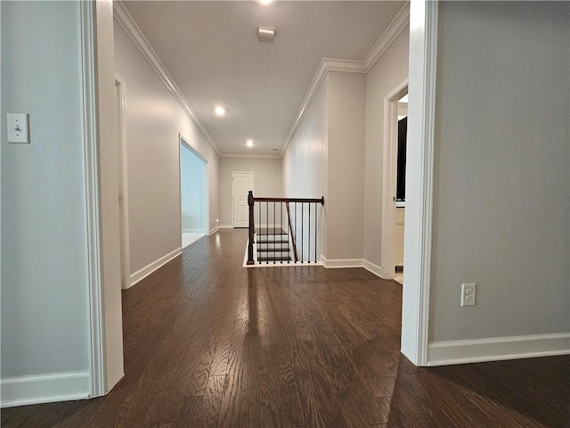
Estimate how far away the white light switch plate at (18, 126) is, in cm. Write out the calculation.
Edges: (18, 113), (18, 143)
True size ~ 11.6 cm
Apparent size = 143 - 113 = 30 px
Focal length ~ 240 px
Depth = focal length * true size / apparent size = 240 * 11.6 / 30 = 92.8 cm
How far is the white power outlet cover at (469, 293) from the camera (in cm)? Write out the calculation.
Edges: (468, 283), (468, 306)
True size ~ 11.9 cm
Apparent size = 306 - 283 = 23 px
Depth = focal length * true size / apparent size = 240 * 11.9 / 23 = 124.2 cm
